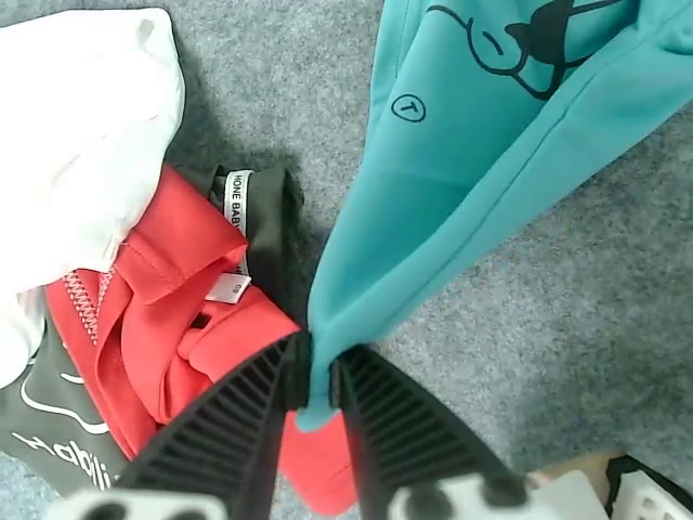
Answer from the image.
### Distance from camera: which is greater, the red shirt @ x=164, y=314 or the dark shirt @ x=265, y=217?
the dark shirt

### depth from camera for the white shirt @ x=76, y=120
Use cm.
19 centimetres

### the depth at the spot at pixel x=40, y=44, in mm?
206 millimetres

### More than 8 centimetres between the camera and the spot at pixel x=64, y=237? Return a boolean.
true

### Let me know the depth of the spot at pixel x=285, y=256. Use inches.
8 inches

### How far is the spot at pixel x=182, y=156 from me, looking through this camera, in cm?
23 centimetres

